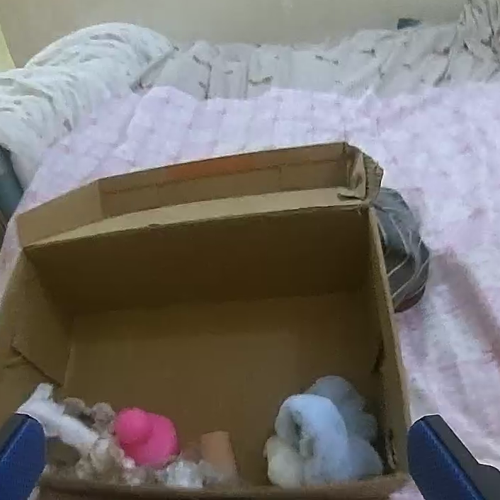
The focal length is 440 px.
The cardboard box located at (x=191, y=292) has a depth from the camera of 38.4 centimeters.
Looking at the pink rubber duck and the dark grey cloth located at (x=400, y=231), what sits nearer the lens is the pink rubber duck.
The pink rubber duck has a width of 5.1 centimeters.
